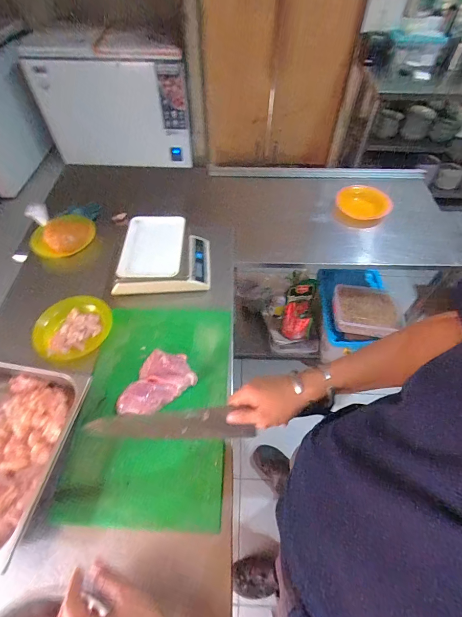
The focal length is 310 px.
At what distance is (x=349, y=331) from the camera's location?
1291 mm

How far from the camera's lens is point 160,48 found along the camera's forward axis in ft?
6.129

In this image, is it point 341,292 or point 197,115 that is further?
point 197,115

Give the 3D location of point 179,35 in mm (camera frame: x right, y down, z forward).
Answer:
(-277, -1473, 1694)

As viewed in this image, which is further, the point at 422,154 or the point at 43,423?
the point at 422,154

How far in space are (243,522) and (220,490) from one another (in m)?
0.851

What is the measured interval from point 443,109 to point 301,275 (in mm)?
1469

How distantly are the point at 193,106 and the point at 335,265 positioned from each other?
71.72 inches

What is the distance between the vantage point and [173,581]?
528 mm

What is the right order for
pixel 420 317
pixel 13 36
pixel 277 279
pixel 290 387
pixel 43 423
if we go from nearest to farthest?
1. pixel 290 387
2. pixel 43 423
3. pixel 420 317
4. pixel 277 279
5. pixel 13 36

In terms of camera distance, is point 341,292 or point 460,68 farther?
point 460,68

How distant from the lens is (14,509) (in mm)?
538

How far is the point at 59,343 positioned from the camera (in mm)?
718

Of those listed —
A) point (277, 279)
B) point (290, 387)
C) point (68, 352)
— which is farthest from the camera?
point (277, 279)

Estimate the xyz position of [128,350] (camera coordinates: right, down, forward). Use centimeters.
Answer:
(-23.3, 9.5, 71.3)

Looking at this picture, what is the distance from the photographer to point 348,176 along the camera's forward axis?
1.262 metres

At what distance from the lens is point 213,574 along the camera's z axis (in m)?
0.528

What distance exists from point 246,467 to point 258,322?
0.649 meters

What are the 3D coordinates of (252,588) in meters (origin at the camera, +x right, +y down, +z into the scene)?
(0.074, 0.976, 1.095)

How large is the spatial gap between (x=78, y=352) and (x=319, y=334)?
3.456 ft

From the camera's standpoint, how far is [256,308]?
152.7 centimetres

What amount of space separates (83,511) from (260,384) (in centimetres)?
38.5

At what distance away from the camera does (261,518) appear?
124.9 centimetres
